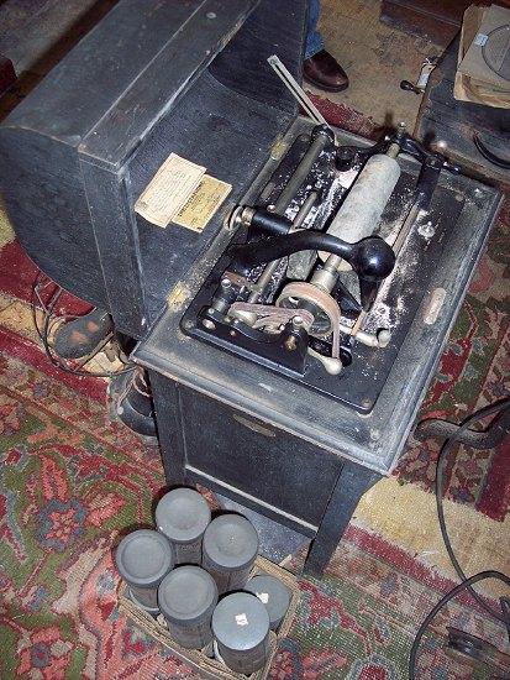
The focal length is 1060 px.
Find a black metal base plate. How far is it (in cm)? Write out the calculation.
Pixel: (384, 308)
Opposite edges: (271, 367), (463, 202)
Span in pixels = √((463 - 271)² + (367 - 202)²) = 253 px
Actual span ≈ 30.3 cm
Depth = focal length × actual span / span in pixels = 1060 × 30.3 / 253 = 126.9 cm
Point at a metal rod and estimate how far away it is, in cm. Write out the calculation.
Pixel: (277, 262)
Opposite edges: (251, 302), (315, 192)
Span in pixels = √((315 - 251)² + (302 - 192)²) = 127 px
Actual span ≈ 15.1 cm
Depth = focal length × actual span / span in pixels = 1060 × 15.1 / 127 = 126.0 cm
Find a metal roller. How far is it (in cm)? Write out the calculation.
Pixel: (364, 202)
Opposite edges: (326, 259), (390, 156)
Span in pixels = √((390 - 326)² + (259 - 156)²) = 121 px
Actual span ≈ 14.0 cm
Depth = focal length × actual span / span in pixels = 1060 × 14.0 / 121 = 122.6 cm
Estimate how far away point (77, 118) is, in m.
1.055
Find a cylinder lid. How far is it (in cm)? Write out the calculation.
Pixel: (240, 622)
Opposite edges: (236, 650), (245, 592)
Span in pixels = √((245 - 236)² + (650 - 592)²) = 59 px
Actual span ≈ 7.7 cm
Depth = focal length × actual span / span in pixels = 1060 × 7.7 / 59 = 138.3 cm
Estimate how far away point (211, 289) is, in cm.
126.3
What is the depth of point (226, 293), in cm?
123.0
